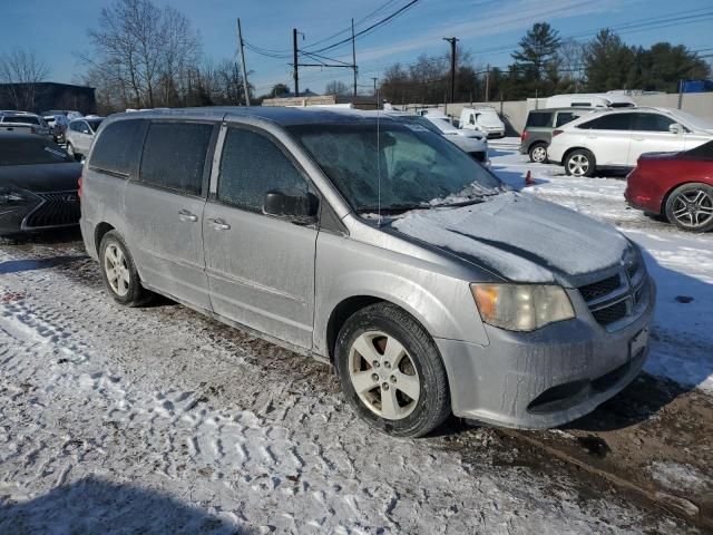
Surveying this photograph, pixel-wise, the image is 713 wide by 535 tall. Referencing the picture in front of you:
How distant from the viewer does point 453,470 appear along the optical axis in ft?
9.26

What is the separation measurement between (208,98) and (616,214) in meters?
39.7

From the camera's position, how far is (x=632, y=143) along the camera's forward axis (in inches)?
508

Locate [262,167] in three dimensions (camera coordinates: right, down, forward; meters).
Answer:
(-0.62, -0.66, 3.67)

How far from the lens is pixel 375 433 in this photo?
124 inches

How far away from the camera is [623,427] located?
3188mm

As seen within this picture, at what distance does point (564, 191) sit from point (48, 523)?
10.9 m

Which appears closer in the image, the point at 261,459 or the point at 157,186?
the point at 261,459

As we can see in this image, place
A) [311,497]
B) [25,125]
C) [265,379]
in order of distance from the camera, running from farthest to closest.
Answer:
[25,125] > [265,379] > [311,497]

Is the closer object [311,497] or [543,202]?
[311,497]

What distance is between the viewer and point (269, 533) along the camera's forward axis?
239 cm

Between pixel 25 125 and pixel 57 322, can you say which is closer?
pixel 57 322

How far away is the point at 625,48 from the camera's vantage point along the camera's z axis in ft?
191

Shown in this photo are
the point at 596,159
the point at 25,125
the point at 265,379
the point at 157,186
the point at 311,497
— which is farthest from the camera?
the point at 25,125

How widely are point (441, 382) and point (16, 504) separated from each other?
2.07 m

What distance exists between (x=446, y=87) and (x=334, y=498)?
60.7 metres

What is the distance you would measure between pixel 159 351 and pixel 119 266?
4.27 ft

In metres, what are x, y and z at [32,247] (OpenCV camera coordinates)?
(-4.48, -0.27, 7.70)

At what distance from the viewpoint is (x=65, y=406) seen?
3426 mm

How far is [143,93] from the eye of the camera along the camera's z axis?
40.9 meters

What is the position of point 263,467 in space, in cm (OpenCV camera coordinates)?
(-47, 102, 282)

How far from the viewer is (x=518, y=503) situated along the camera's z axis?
2.58m

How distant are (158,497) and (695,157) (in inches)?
317
